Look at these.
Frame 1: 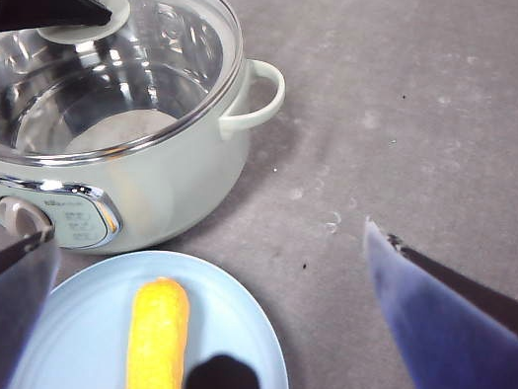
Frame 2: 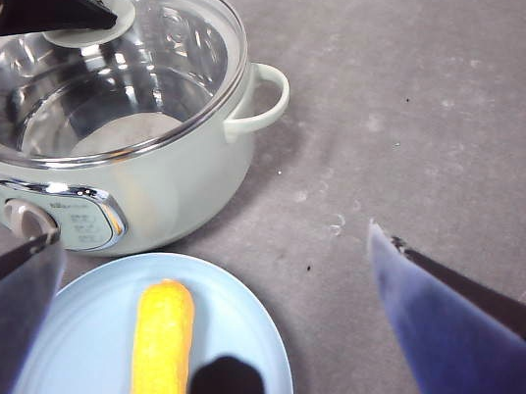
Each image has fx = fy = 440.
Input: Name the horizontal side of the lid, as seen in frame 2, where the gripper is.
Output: Right.
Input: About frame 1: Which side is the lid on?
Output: Left.
